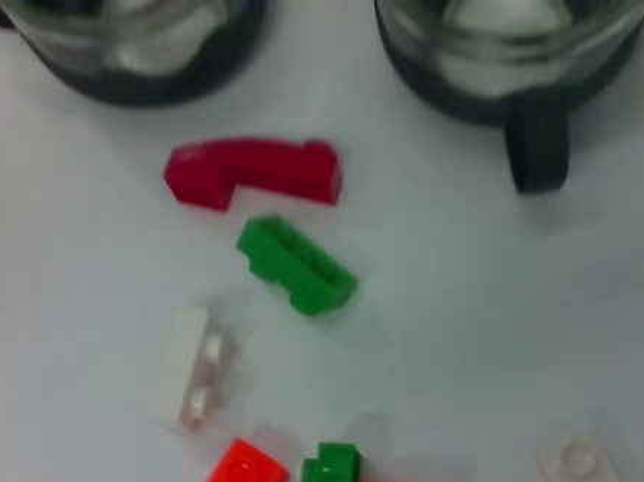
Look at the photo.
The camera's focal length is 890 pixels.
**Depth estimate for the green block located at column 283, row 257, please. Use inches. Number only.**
9.6

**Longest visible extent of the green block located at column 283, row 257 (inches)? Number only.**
1.3

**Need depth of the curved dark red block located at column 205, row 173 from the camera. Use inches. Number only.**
10.0

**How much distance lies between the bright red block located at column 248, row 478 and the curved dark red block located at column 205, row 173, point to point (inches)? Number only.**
3.4

